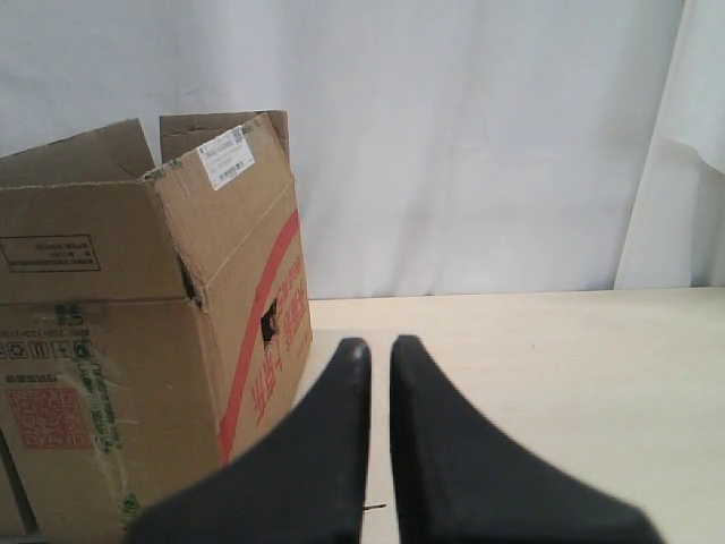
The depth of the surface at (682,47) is 63.4 cm.
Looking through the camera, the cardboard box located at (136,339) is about 27.8 cm away.
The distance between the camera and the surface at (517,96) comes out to 64.4 cm.
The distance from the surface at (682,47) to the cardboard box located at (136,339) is 65.2 cm.
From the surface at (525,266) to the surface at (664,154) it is 21.3 cm.
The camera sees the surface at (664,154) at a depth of 68.7 cm.
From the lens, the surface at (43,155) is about 39.3 cm away.
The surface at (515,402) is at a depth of 51.1 cm.
